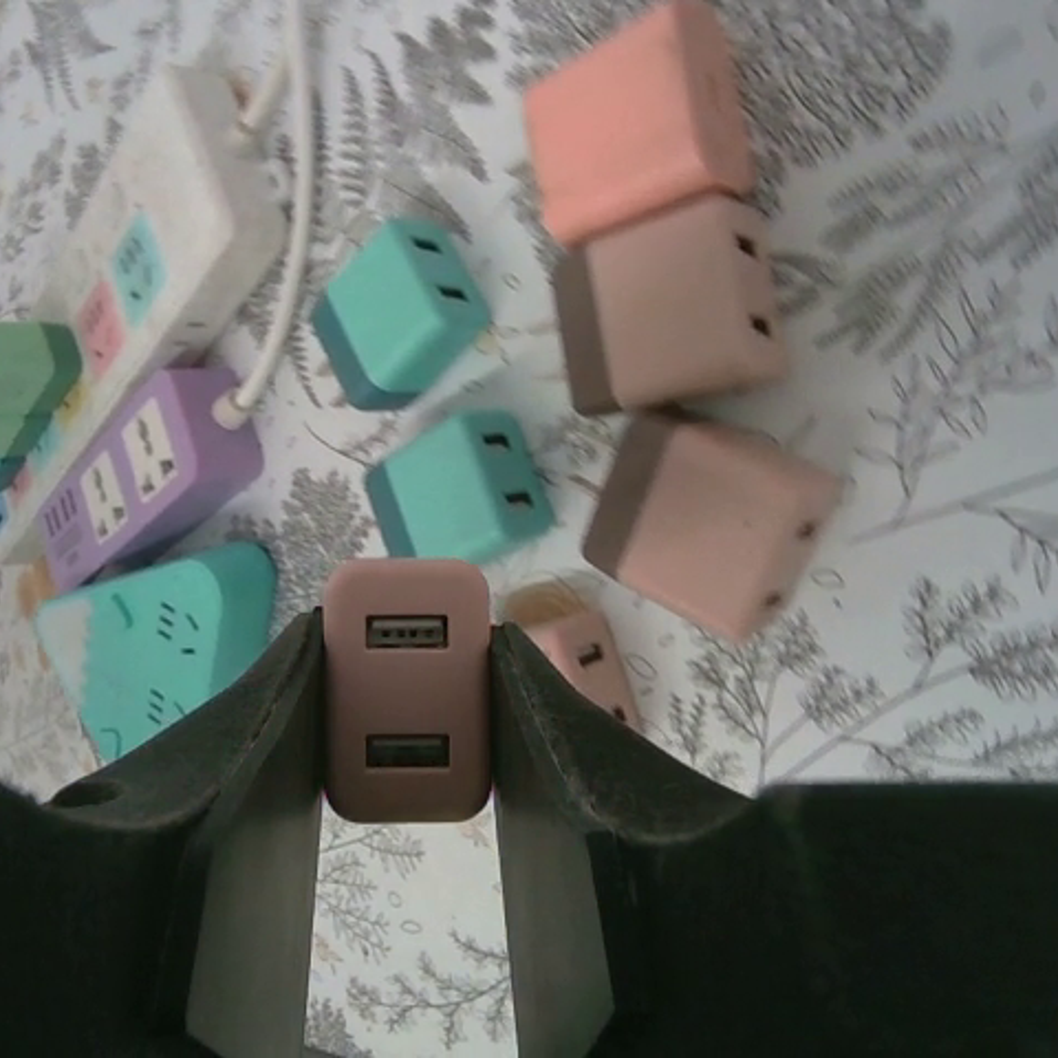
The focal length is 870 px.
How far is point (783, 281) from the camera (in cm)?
19.7
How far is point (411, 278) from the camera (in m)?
0.244
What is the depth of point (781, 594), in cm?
19.4
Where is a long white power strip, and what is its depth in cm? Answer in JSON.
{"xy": [179, 236], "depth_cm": 31.4}
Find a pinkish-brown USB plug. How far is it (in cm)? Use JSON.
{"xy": [404, 618], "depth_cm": 13.0}
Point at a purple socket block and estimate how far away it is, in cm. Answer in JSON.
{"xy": [164, 463], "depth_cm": 34.2}
